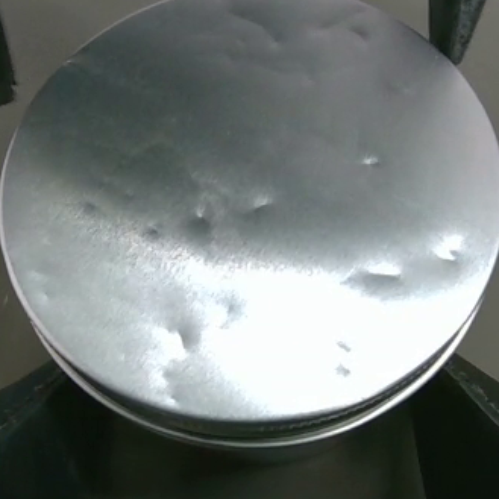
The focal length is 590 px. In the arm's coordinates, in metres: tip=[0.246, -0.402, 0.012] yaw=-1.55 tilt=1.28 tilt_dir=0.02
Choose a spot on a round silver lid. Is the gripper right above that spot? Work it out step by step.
Round silver lid: pixel (252, 202)
Going straight down, the gripper lands at: (258, 351)
Gap right in the image ≈ 0.001 m
Gap up in the image ≈ 0.005 m
Image right, in the arm's axes = (cos(yaw), sin(yaw)) = (cos(-1.55), sin(-1.55)) = (0.021, -1.000)
Image up, in the arm's axes = (-sin(yaw), cos(yaw)) = (1.000, 0.021)
Move = gap right × image right + gap up × image up = 0.001 × (0.021, -1.000) + 0.005 × (1.000, 0.021) = (0.005, -0.001) m
Target = tip + move = (0.246, -0.402) + (0.005, -0.001) = (0.251, -0.403) m
Distance to move = √(0.005² + (-0.001)²) = 0.005 m
Lined up (within 0.02 m)? 0.005 < 0.02, so yes
